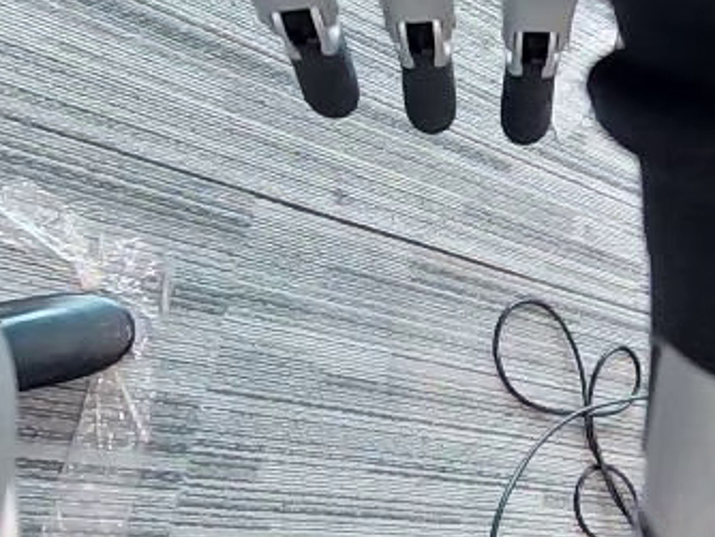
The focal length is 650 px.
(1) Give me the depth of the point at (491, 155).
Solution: 71.7 centimetres.
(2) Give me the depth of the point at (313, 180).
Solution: 65.5 centimetres.
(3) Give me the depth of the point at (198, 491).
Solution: 60.5 centimetres.
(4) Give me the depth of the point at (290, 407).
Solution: 63.3 centimetres.
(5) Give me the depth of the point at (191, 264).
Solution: 61.6 centimetres.
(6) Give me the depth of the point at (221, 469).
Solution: 61.2 centimetres.
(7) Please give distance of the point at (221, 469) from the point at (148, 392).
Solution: I get 9.3 centimetres.
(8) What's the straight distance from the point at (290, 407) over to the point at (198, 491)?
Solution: roughly 10.2 centimetres
